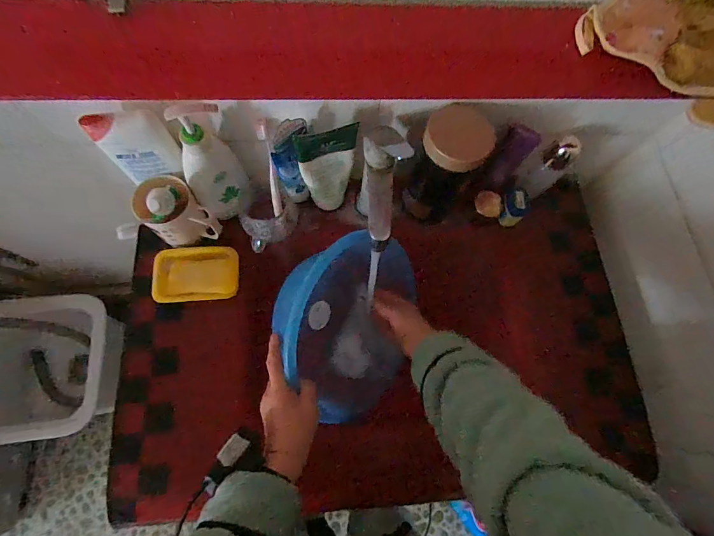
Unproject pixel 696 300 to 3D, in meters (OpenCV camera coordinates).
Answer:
(0.507, 0.049, 0.545)

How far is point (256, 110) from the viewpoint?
1.606 feet

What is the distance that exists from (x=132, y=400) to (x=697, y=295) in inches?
33.35

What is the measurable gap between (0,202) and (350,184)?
0.884m

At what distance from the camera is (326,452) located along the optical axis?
1.909 ft

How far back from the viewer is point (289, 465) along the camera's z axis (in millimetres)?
418

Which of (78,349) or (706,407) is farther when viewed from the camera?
(78,349)

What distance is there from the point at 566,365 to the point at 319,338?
0.417 m

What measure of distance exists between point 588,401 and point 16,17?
843 mm

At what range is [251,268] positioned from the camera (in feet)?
1.994

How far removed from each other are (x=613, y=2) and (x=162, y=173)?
572mm

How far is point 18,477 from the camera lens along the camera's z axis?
1.153 meters

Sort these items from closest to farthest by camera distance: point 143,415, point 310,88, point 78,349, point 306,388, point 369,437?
1. point 310,88
2. point 306,388
3. point 143,415
4. point 369,437
5. point 78,349

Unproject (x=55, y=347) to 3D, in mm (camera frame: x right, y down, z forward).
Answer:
(-874, 231, 1057)

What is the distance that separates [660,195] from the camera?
1.914 ft

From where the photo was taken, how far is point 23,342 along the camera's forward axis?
100.4cm

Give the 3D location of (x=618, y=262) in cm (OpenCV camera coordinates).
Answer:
(48.1, -1.0, 67.1)

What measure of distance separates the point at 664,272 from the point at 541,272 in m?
0.182

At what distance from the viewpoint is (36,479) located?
1153mm

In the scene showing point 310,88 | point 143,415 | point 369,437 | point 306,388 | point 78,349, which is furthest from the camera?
point 78,349

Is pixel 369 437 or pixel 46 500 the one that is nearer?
pixel 369 437

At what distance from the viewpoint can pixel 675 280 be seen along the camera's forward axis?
22.61 inches
